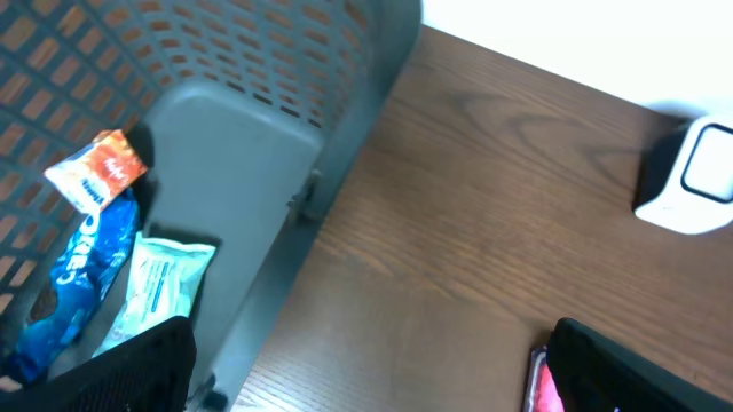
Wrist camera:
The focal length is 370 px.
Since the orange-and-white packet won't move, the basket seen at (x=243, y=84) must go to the left in the image to meet it.
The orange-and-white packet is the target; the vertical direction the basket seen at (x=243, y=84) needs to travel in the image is down.
